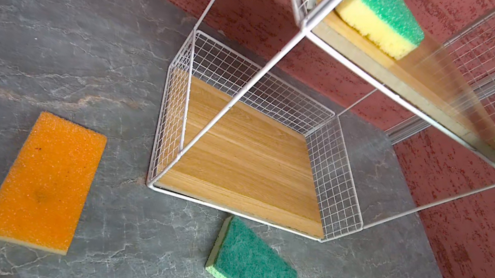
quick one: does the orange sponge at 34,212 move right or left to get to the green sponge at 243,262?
right
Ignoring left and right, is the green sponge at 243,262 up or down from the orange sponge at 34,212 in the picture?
down
